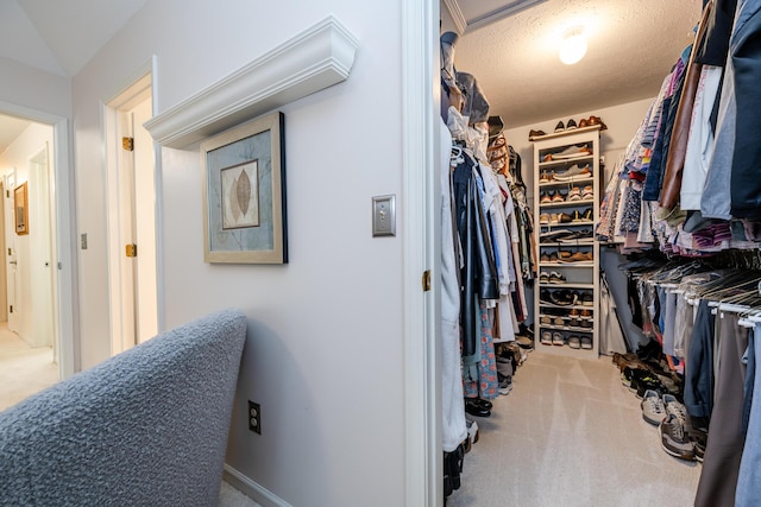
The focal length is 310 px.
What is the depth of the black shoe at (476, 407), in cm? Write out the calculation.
Opposite edges: (464, 407), (492, 407)
True span across the line of sight ≈ 16.8 cm
Span in the image = 492 − 464 = 28 px
Distance from the camera = focal length × true span ÷ span in the image = 310 × 16.8 ÷ 28 = 186.0 cm
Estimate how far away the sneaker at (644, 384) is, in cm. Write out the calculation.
Opposite edges: (630, 383), (661, 383)
True span across the line of sight ≈ 21.5 cm
Span in the image = 661 − 630 = 31 px
Distance from the camera = focal length × true span ÷ span in the image = 310 × 21.5 ÷ 31 = 215.0 cm
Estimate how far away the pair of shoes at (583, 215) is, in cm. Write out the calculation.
Opposite edges: (570, 216), (593, 213)
True span across the line of sight ≈ 21.5 cm
Span in the image = √((593 − 570)² + (216 − 213)²) = 23 px
Distance from the camera = focal length × true span ÷ span in the image = 310 × 21.5 ÷ 23 = 289.8 cm
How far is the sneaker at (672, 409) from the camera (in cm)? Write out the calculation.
Opposite edges: (662, 394), (685, 420)
True span across the line of sight ≈ 19.4 cm
Span in the image = √((685 − 662)² + (420 − 394)²) = 35 px
Distance from the camera = focal length × true span ÷ span in the image = 310 × 19.4 ÷ 35 = 171.8 cm
